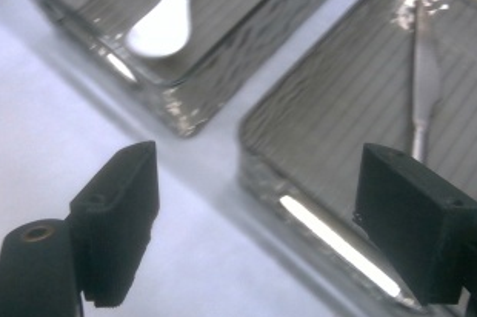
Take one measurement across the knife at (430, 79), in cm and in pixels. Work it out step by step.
True size ≈ 2.0 cm
Endpoints: (413, 79), (441, 80)
Apparent size = √((441 - 413)² + (80 - 79)²) = 28 px
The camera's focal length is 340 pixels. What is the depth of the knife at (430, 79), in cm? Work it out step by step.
Distance = focal length × true size / apparent size = 340 × 2.0 / 28 = 24.3 cm
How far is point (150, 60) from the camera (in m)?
0.252
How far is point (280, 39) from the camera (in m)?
0.248
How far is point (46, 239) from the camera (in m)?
0.063
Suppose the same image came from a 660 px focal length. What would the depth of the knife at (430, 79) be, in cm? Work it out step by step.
Distance = focal length × true size / apparent size = 660 × 2.0 / 28 = 47.1 cm
